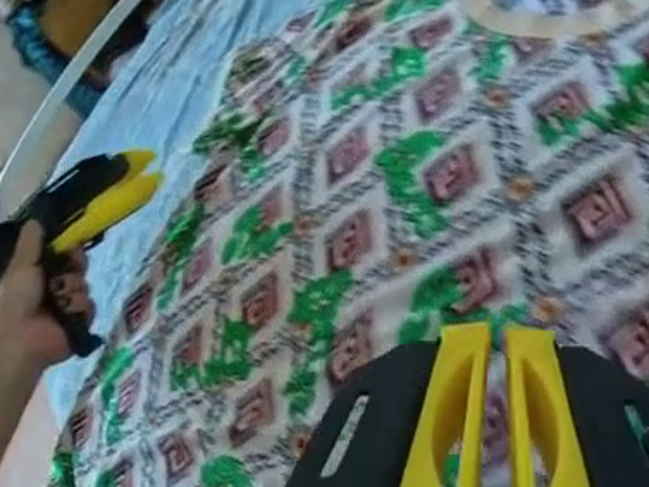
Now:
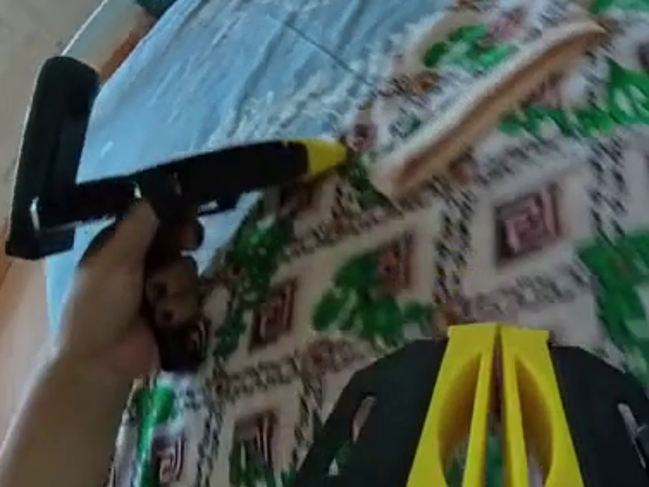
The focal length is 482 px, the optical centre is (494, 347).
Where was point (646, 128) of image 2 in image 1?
[414, 78]
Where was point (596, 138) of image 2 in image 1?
[385, 95]
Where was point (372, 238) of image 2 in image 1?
[255, 198]
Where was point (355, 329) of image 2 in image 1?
[246, 254]
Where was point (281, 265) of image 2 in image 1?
[199, 235]
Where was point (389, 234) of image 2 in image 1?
[265, 192]
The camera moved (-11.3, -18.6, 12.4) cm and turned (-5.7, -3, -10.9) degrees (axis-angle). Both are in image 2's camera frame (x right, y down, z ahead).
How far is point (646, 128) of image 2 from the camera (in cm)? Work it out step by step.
Match in image 1: (414, 78)
Lens distortion: too large to triangulate
Depth by eye ~ 32.4 cm
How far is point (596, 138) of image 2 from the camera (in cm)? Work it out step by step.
Match in image 1: (385, 95)
Lens distortion: too large to triangulate
Depth by eye ~ 33.7 cm
